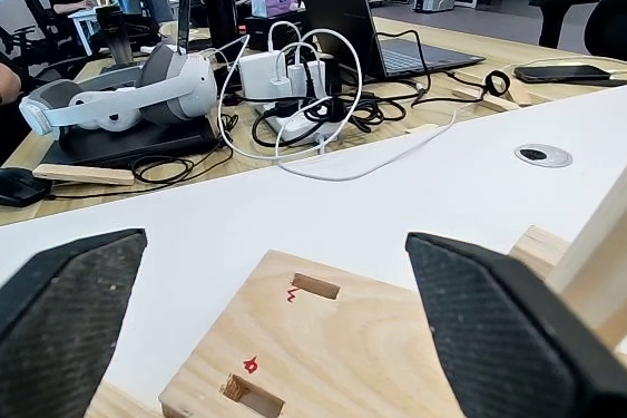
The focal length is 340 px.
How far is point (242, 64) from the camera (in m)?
0.556
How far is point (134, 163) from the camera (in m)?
0.489
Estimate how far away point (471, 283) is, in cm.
6.8
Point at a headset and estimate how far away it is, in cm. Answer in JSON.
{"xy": [170, 90], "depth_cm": 49.2}
